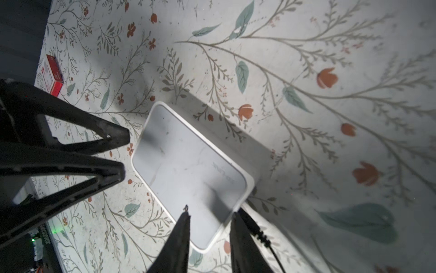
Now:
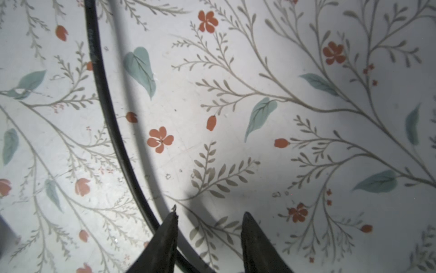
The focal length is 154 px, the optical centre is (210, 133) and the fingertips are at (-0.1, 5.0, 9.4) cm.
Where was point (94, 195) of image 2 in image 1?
[346, 80]
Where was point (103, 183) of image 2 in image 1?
[354, 62]
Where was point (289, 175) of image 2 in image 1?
out of view
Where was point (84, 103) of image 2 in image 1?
[299, 0]
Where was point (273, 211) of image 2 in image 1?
out of view
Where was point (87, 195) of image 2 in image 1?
[335, 84]
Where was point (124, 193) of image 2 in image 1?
[392, 59]
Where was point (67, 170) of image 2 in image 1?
[303, 70]
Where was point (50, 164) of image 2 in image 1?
[282, 73]
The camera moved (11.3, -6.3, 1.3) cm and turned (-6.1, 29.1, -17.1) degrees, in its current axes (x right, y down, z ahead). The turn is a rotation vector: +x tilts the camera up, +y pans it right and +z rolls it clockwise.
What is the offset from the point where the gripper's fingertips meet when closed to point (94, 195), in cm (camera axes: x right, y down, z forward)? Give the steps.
Same point in image 1: (346, 80)
Lens distortion: small
With the camera's turn undone = (346, 80) rotated by (6.1, -29.1, 17.1) degrees = (255, 100)
Parallax in x = 255 - 94 = 161 px
Pixels from centre = 255 - 210 = 45 px
Depth = (focal length · move right - pixels from centre · move ahead) / parallax = (154 · 11.3 - 45 · 1.3) / 161 = (1740.2 - 58.5) / 161 = 1681.7 / 161 = 10.4 cm
Right of the camera ≈ -7.8 cm
Down from the camera ≈ 3.9 cm
Offset = (right, down, depth) - fingertips = (-7.8, 3.9, 10.4) - (-0.1, 5.0, 9.4) = (-7.7, -1.1, 1.0) cm
Between the fingers? no
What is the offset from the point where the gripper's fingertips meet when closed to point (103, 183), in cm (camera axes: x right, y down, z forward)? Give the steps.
Same point in image 1: (354, 62)
Lens distortion: small
With the camera's turn undone = (354, 62) rotated by (6.1, -29.1, 17.1) degrees = (263, 89)
Parallax in x = 263 - 103 = 160 px
Pixels from centre = 263 - 210 = 53 px
Depth = (focal length · move right - pixels from centre · move ahead) / parallax = (154 · 11.3 - 53 · 1.3) / 160 = (1740.2 - 68.9) / 160 = 1671.3 / 160 = 10.4 cm
Right of the camera ≈ -7.2 cm
Down from the camera ≈ 3.2 cm
Offset = (right, down, depth) - fingertips = (-7.2, 3.2, 10.4) - (-0.1, 5.0, 9.4) = (-7.1, -1.8, 1.0) cm
Between the fingers? no
